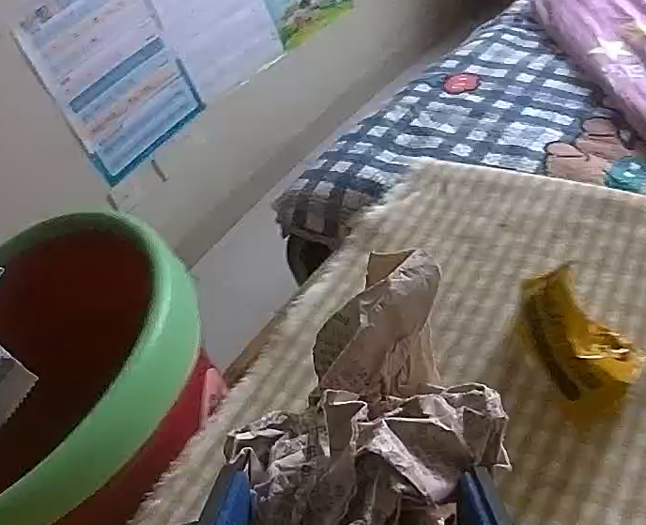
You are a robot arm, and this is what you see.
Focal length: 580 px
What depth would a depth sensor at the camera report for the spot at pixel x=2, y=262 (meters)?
0.374 m.
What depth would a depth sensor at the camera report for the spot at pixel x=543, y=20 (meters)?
1.252 m.
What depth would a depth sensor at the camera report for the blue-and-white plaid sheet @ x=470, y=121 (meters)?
1.028 m.
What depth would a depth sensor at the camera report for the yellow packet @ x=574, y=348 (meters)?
0.211 m.
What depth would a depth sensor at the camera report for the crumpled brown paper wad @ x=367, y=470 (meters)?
0.109 m.
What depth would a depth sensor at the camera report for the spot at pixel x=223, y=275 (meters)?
1.761 m.
